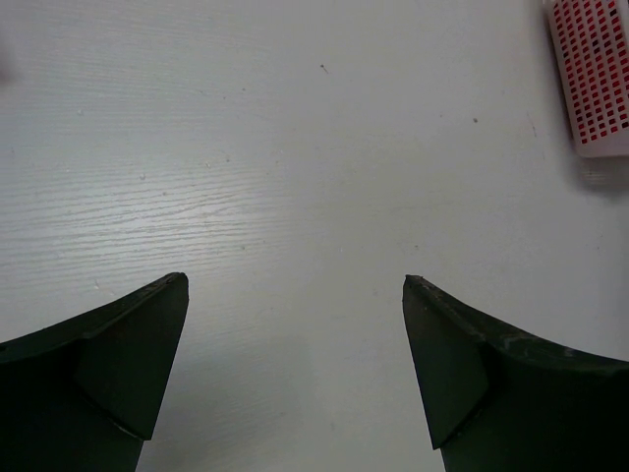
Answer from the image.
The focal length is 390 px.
Distance of the white lattice basket from the lens, in cm? Leave out the unit. Not visible? Then just say null.
49.4
how far away is the spot at <49, 287> from the camera in this shot
Give it in cm. Leave out the unit.
25.3
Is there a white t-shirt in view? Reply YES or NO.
NO
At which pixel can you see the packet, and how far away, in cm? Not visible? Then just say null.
null
